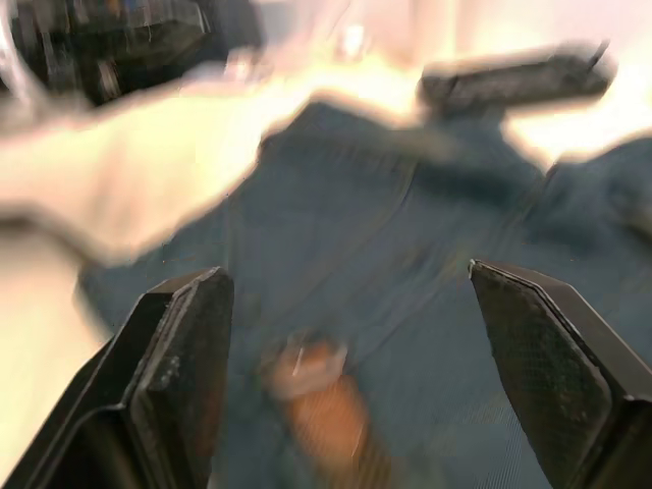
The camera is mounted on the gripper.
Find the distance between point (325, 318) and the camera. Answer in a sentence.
It's roughly 240 mm from the lens.
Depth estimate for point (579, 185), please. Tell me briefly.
Depth: 304 mm.
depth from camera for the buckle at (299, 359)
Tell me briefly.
Roughly 220 mm from the viewpoint.
